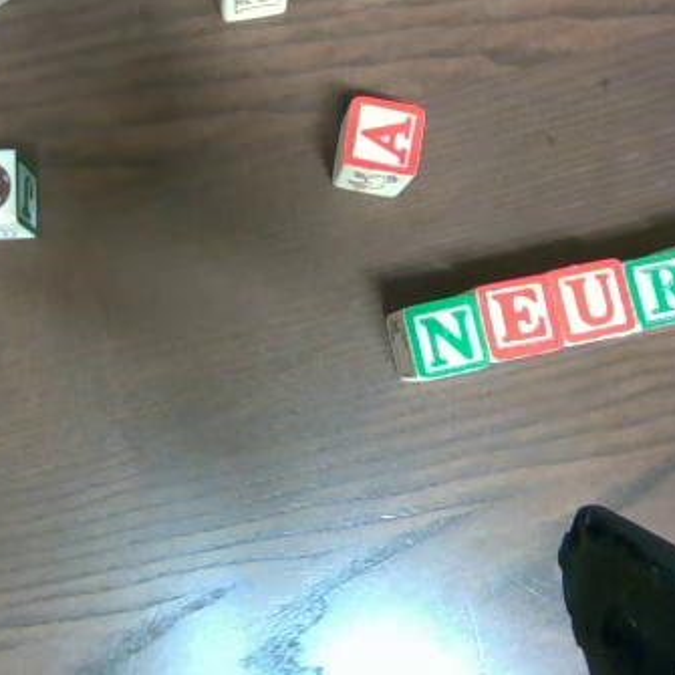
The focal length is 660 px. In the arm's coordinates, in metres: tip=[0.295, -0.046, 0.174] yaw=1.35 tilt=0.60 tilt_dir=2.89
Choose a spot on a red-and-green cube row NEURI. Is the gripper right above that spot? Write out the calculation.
Red-and-green cube row NEURI: pixel (579, 307)
Spot straight below the gripper: (227, 458)
Offset right in the picture ≈ 0.137 m
Offset up in the picture ≈ 0.061 m
Picture right, in the arm's axes = (cos(yaw), sin(yaw)) = (cos(1.35), sin(1.35)) = (0.219, 0.976)
Picture up, in the arm's axes = (-sin(yaw), cos(yaw)) = (-0.976, 0.219)
Move = offset right × picture right + offset up × picture up = 0.137 × (0.219, 0.976) + 0.061 × (-0.976, 0.219) = (-0.030, 0.147) m
Target = tip + move = (0.295, -0.046) + (-0.030, 0.147) = (0.265, 0.101) m
Length of the move = √((-0.030)² + 0.147²) = 0.150 m
Lined up (within 0.02 m)? 0.150 ≥ 0.02, so no
